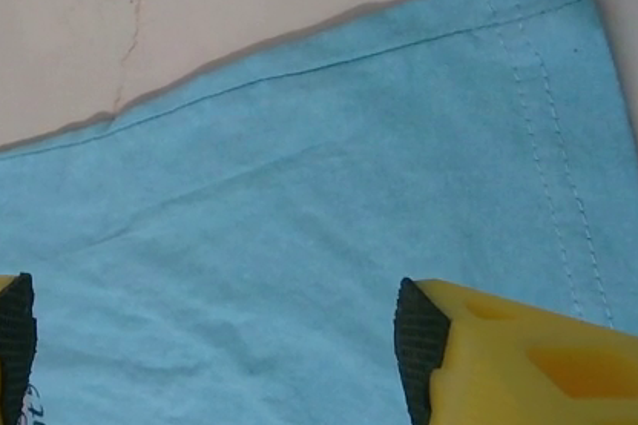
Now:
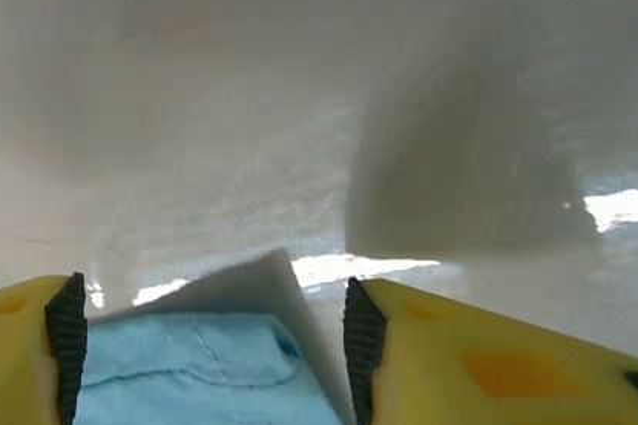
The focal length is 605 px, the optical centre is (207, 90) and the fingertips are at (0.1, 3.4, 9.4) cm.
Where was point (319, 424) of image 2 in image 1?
[594, 69]
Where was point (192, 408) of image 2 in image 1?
[479, 70]
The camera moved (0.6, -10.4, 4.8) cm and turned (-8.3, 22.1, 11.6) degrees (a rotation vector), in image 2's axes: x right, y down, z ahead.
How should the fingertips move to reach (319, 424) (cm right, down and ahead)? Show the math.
Match in image 1: (594, 69)
Lens distortion: small
Corrected for the turn = (594, 69) rotated by (8.3, -22.1, -11.6) degrees = (307, -57)
Disparity in y = -57 - 424 = -481 px
Pixels from centre = -57 - 90 = -147 px
Depth = (focal length * move down - pixels from centre * move ahead) / disparity = (605 * (-10.4) - (-147) * 4.8) / (-481) = (-6292 - (-705.6)) / (-481) = -5586.4 / (-481) = 11.6 cm
Right of the camera = (x - centre x) * depth / focal length = (319 - 207) * 11.6 / 605 = 2.1 cm
Down from the camera = (y - centre y) * depth / focal length = (424 - 90) * 11.6 / 605 = 6.4 cm
From the fingertips = (right, down, depth) - fingertips = (2.1, 6.4, 11.6) - (0.1, 3.4, 9.4) = (2.0, 3.0, 2.2) cm
Between the fingers? no
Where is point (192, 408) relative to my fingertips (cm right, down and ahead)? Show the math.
Match in image 1: (479, 70)
Lens distortion: small
Corrected for the turn = (479, 70) rotated by (8.3, -22.1, -11.6) degrees = (216, -42)
Disparity in y = -42 - 408 = -450 px
Pixels from centre = -42 - 90 = -132 px
Depth = (focal length * move down - pixels from centre * move ahead) / disparity = (605 * (-10.4) - (-132) * 4.8) / (-450) = (-6292 - (-633.6)) / (-450) = -5658.4 / (-450) = 12.6 cm
Right of the camera = (x - centre x) * depth / focal length = (192 - 207) * 12.6 / 605 = -0.3 cm
Down from the camera = (y - centre y) * depth / focal length = (408 - 90) * 12.6 / 605 = 6.6 cm
From the fingertips = (right, down, depth) - fingertips = (-0.3, 6.6, 12.6) - (0.1, 3.4, 9.4) = (-0.4, 3.2, 3.2) cm
Between the fingers? no
